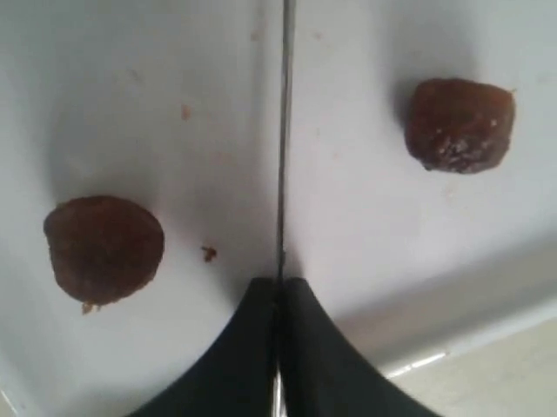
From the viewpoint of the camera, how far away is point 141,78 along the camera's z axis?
0.353 feet

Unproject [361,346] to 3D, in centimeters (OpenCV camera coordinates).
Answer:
(2.5, 4.5, 12.6)

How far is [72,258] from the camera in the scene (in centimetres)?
9.9

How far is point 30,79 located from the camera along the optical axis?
10.6 centimetres

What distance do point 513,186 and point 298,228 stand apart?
61mm

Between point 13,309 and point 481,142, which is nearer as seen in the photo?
point 481,142

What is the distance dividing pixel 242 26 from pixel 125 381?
0.106 m

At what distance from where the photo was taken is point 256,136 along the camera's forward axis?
11.2 centimetres

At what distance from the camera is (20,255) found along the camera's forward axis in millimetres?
117

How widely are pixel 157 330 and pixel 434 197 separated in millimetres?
88

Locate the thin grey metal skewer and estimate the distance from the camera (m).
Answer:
(285, 130), 0.112 m

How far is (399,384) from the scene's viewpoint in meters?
0.134

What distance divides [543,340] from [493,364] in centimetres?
1.7

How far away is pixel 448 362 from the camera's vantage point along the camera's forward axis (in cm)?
13.4

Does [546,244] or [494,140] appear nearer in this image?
[494,140]

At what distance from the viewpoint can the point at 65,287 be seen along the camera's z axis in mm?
99

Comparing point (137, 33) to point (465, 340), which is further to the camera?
point (465, 340)

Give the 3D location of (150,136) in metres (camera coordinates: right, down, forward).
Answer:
(-0.033, -0.014, 0.111)
